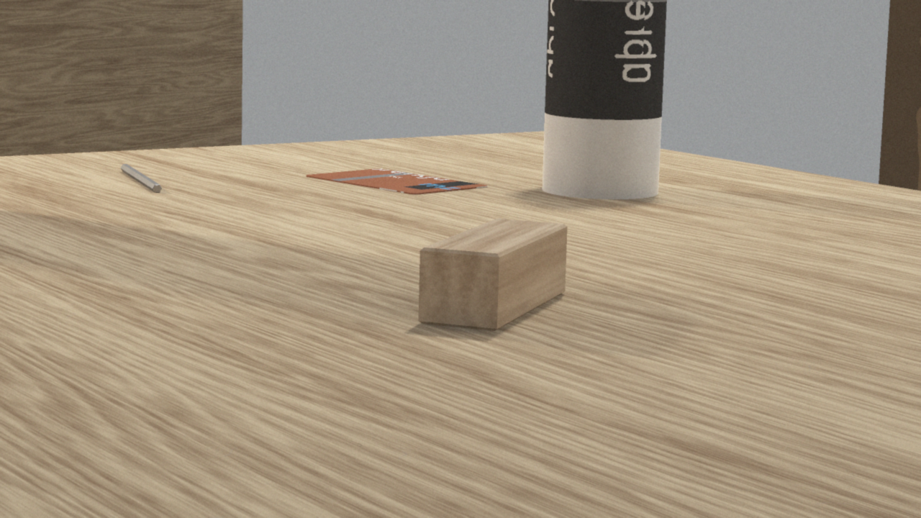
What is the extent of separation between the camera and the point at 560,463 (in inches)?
19.59

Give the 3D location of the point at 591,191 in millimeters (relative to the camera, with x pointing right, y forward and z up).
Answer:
(66, 989, 34)

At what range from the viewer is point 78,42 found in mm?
5422

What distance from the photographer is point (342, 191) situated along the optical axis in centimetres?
99.1

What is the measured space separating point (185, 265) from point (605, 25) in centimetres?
29.8

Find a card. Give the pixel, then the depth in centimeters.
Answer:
(396,181), 102.9 centimeters

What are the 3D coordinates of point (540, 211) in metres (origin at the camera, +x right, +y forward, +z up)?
(0.038, 0.939, 0.022)

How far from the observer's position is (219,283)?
732 millimetres

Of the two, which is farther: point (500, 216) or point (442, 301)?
point (500, 216)

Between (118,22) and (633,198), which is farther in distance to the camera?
(118,22)

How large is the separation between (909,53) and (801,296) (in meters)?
3.42

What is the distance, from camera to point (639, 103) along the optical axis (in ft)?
3.23

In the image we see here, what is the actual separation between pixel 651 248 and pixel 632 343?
0.651ft

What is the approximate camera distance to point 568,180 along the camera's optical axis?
0.99 m

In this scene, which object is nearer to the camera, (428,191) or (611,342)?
(611,342)

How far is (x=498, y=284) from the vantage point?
655 millimetres

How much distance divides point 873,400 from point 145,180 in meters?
0.50

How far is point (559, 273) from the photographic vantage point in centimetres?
72.0
